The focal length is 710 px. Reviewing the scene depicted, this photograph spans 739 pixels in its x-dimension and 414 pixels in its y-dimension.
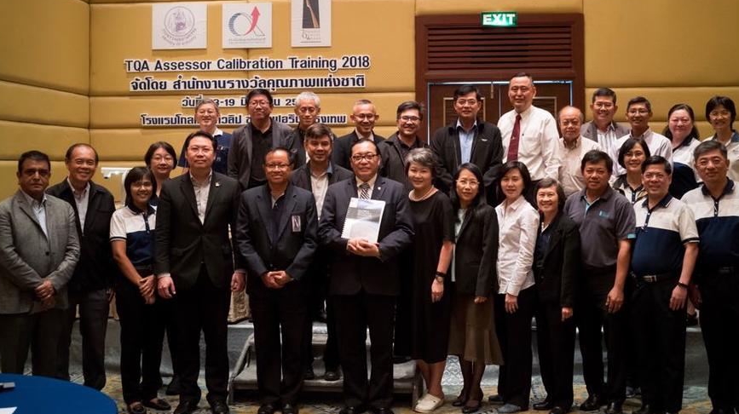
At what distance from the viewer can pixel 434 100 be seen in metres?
6.67

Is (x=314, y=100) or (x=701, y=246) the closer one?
(x=701, y=246)

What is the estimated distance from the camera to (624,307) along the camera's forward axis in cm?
384

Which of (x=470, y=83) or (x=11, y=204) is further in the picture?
(x=470, y=83)

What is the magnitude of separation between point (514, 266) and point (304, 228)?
3.87 ft

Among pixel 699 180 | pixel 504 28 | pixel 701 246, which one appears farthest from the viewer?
pixel 504 28

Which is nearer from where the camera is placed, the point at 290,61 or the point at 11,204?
the point at 11,204

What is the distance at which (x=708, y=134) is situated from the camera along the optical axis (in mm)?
6369

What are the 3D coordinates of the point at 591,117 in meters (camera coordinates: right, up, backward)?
(1.99, 0.81, -6.36)

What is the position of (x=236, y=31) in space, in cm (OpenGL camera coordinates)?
(-125, 164, -669)

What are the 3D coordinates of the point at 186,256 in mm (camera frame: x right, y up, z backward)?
(-992, -270, -3870)

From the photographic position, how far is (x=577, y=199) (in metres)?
4.01

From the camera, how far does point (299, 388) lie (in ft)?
13.2

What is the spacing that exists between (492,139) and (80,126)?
4.14 m

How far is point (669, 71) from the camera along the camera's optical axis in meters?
6.38

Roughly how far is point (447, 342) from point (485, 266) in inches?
19.5

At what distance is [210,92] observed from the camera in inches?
266

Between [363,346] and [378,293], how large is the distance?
0.33m

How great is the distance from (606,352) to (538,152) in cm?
141

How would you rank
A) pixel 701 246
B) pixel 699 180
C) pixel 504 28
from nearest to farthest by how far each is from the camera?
pixel 701 246 → pixel 699 180 → pixel 504 28

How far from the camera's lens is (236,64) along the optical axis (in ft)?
22.0

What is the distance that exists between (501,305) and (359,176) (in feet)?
3.60

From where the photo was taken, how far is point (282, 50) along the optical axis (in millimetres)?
6678
